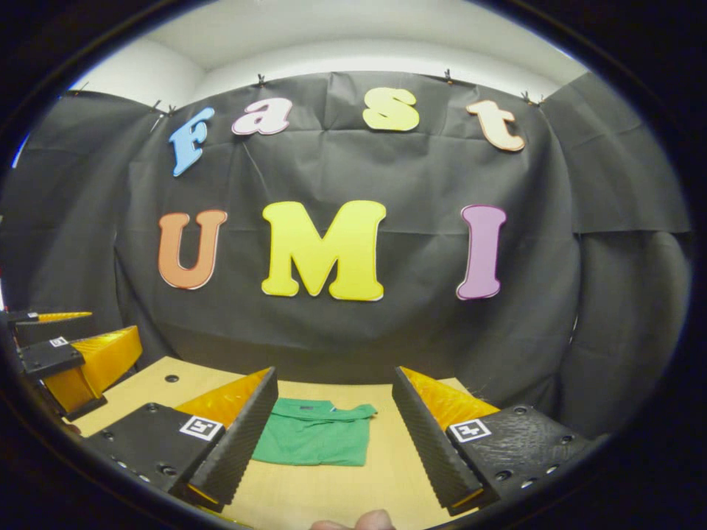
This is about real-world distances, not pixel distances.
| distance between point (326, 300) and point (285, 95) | 931 millimetres |
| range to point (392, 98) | 702 millimetres |
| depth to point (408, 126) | 693 millimetres |
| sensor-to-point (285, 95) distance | 694 millimetres |
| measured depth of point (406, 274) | 639 millimetres |
